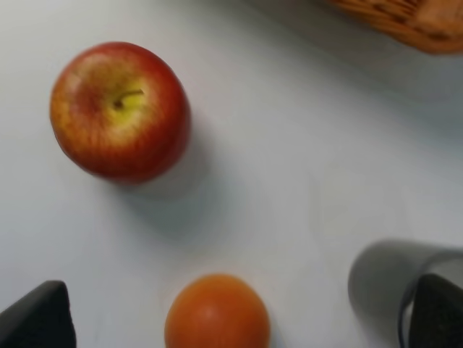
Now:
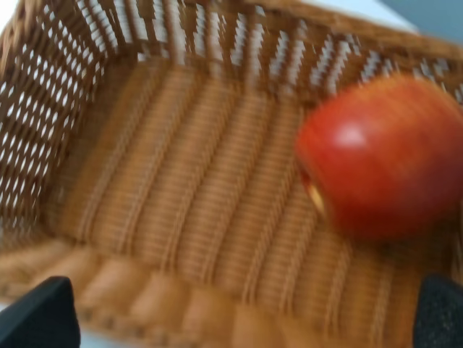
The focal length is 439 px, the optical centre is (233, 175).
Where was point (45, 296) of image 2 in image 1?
on the gripper
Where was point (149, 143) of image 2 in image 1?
out of view
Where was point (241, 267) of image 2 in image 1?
out of view
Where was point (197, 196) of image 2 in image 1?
out of view
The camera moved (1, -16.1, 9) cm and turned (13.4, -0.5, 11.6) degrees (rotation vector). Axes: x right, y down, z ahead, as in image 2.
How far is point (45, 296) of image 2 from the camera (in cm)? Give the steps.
Match in image 1: it moves with the camera, so can't triangulate
Depth by eye ≈ 10.8 cm
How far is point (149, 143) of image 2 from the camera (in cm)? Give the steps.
Match in image 1: out of view, so can't triangulate
Depth by eye ≈ 29.1 cm
